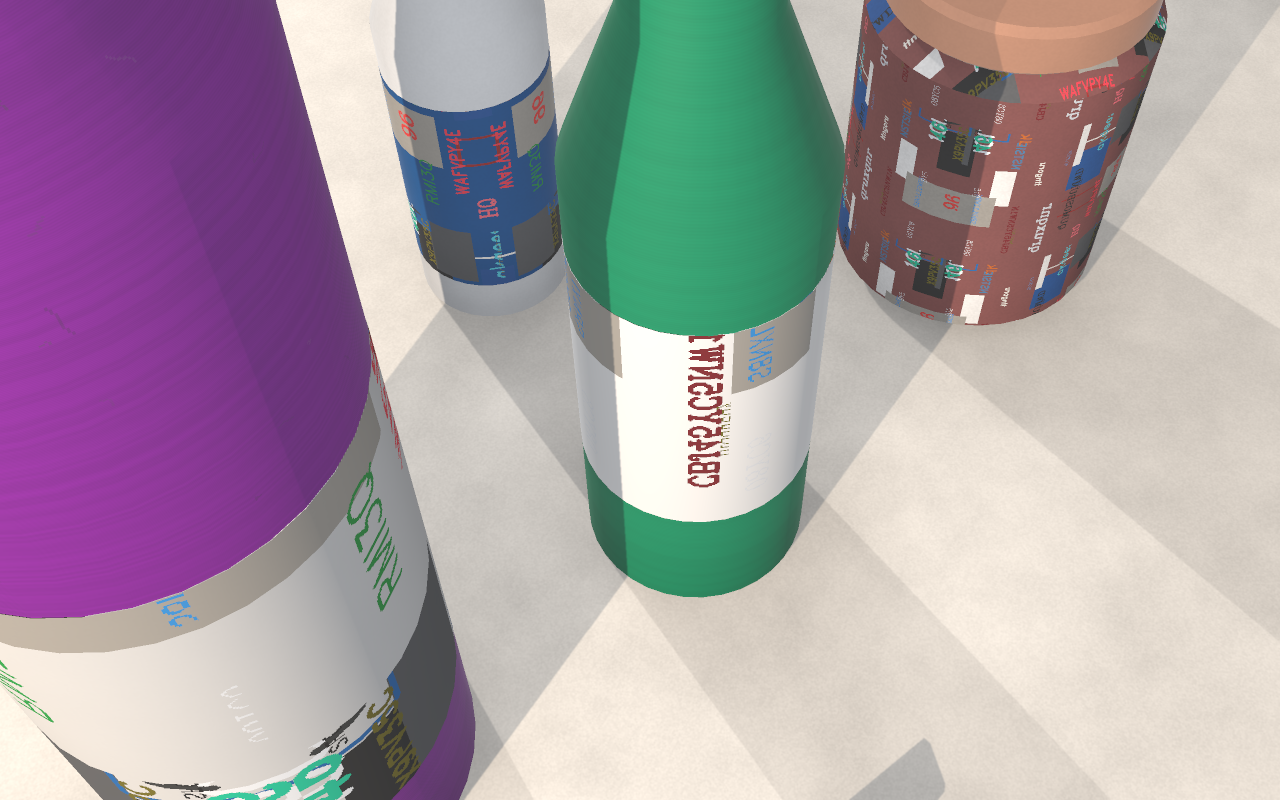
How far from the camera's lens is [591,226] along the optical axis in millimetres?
291

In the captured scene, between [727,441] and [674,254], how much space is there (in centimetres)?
6.6

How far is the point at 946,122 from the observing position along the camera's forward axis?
0.382 metres

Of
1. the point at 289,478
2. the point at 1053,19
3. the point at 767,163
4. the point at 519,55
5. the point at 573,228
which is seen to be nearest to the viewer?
the point at 289,478

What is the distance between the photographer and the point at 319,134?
0.505 m

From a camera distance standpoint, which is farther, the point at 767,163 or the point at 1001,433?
the point at 1001,433

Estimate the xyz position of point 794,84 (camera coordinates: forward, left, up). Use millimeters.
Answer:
(274, -29, 59)

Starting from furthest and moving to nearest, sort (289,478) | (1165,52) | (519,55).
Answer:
(1165,52), (519,55), (289,478)

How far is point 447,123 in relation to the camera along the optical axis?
0.390m

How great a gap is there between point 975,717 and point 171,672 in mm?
214

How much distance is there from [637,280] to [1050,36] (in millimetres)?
134

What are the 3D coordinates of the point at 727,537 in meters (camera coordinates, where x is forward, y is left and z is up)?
(0.373, -0.022, -0.035)

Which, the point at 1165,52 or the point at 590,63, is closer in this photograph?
the point at 590,63

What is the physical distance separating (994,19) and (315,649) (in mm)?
222

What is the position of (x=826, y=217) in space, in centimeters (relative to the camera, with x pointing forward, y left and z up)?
(29.5, -3.8, 3.7)

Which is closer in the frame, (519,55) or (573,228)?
(573,228)

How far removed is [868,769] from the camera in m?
0.368

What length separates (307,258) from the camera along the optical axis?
0.210 m

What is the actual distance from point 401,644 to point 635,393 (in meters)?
0.077

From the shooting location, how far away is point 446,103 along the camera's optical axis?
1.259 ft

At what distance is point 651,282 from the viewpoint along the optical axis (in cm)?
29.2

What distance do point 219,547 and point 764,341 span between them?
0.130 meters

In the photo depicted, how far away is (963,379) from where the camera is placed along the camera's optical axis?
0.437 m
